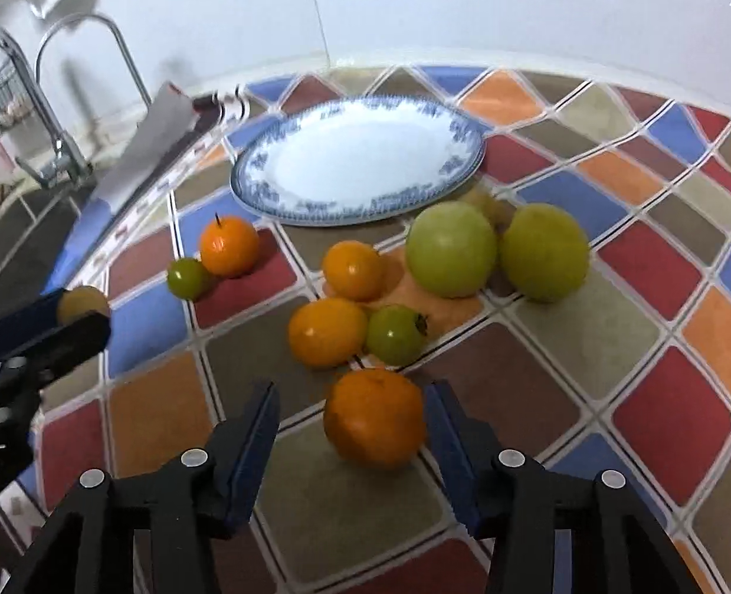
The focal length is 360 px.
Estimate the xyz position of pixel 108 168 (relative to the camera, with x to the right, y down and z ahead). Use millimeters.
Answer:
(-441, -220, 482)

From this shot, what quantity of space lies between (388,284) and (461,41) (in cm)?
31.3

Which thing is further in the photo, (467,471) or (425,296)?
(425,296)

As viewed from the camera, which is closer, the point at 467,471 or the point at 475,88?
the point at 467,471

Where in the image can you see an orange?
(375, 419)

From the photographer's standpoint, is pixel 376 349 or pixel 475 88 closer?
pixel 376 349

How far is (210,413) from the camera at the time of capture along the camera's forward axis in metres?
0.17

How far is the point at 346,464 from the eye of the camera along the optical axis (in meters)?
0.15

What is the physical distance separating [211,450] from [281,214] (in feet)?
0.63

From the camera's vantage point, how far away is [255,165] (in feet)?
0.99

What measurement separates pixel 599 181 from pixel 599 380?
0.587 ft

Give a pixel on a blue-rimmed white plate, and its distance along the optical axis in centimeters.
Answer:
[253, 192], 27.0 centimeters

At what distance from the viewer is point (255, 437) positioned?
8.9 centimetres

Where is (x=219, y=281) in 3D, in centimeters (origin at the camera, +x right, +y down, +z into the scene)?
(-9.8, -1.0, 23.0)

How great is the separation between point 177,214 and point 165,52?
31.9 cm

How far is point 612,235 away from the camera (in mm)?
204

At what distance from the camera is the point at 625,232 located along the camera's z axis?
0.20 m

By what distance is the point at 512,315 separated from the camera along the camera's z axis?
18.1 centimetres

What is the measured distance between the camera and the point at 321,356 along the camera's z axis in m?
0.16
